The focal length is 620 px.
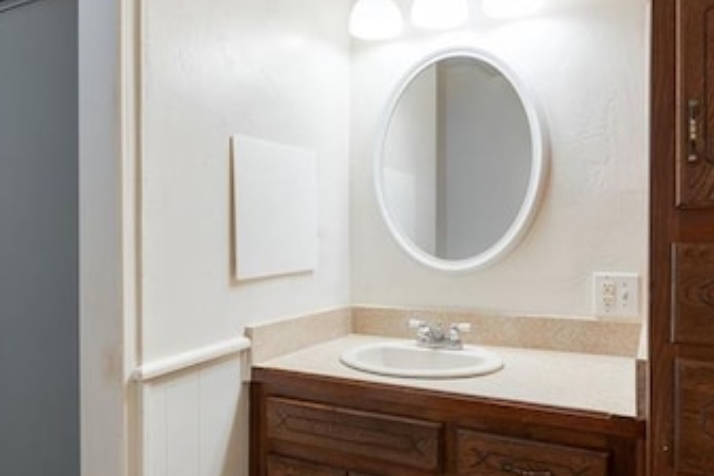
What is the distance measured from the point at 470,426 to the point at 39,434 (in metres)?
1.28

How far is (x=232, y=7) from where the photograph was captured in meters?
1.67

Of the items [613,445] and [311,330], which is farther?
[311,330]

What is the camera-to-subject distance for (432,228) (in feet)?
6.80

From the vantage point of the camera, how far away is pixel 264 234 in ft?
5.81

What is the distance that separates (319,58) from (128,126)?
861 millimetres

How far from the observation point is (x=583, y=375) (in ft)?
5.19

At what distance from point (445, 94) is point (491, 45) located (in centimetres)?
21

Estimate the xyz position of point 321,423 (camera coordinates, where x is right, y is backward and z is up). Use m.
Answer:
(-0.09, -1.61, -0.48)

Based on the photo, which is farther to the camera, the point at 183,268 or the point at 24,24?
the point at 24,24

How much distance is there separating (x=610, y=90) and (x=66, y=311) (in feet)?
5.53

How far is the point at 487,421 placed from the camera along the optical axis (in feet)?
4.60

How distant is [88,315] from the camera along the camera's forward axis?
1415 millimetres

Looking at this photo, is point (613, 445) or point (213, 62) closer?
point (613, 445)

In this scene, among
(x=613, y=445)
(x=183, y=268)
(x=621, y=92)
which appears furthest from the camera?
(x=621, y=92)

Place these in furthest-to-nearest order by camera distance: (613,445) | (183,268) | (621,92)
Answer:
(621,92)
(183,268)
(613,445)

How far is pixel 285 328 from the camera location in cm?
185

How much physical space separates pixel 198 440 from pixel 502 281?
101 cm

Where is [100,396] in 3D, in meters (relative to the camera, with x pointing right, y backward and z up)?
(-0.57, -1.40, -0.35)

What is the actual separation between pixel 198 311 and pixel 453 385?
0.65 metres

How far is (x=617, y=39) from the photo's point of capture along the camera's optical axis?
1.78 m

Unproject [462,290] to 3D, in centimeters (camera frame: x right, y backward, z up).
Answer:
(35, -203, -17)

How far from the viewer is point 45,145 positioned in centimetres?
182
